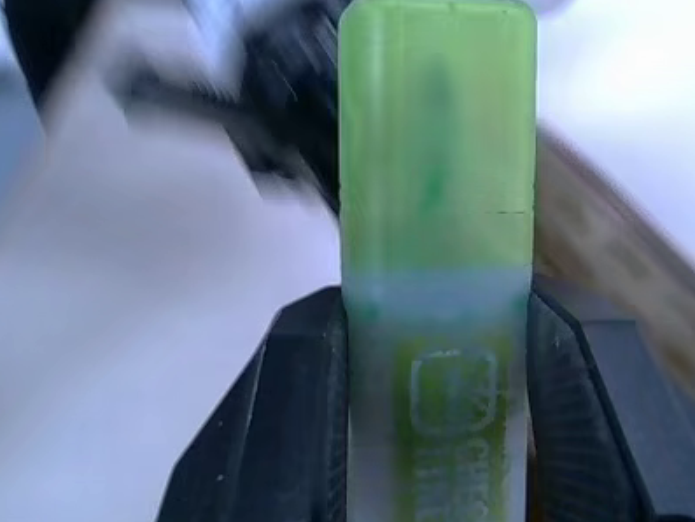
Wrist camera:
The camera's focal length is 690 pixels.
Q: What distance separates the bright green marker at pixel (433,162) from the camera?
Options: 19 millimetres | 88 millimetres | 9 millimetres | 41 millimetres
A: 88 millimetres
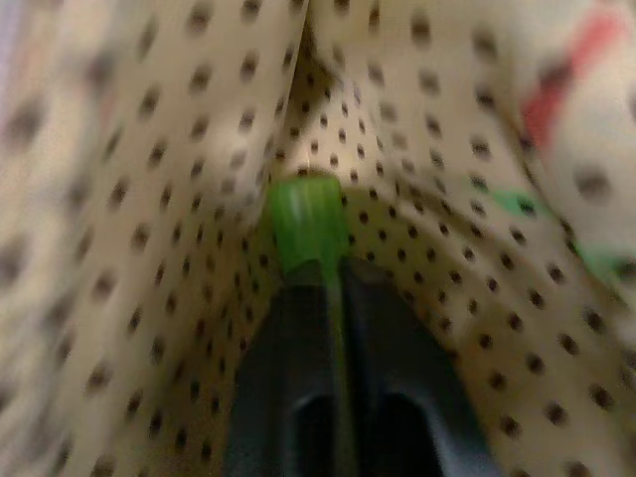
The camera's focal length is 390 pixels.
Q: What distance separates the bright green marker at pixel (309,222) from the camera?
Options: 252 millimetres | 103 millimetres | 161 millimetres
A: 103 millimetres
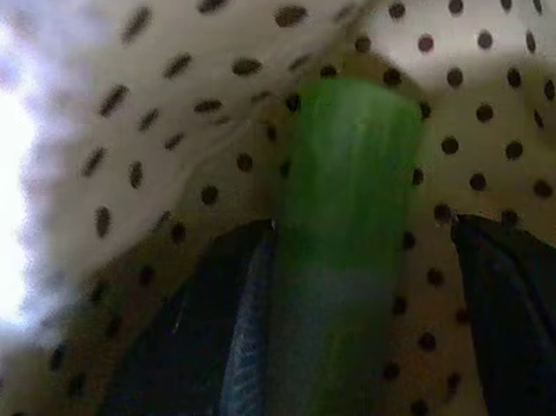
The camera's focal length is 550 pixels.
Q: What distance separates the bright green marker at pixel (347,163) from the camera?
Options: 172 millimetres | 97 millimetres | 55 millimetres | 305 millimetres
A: 97 millimetres
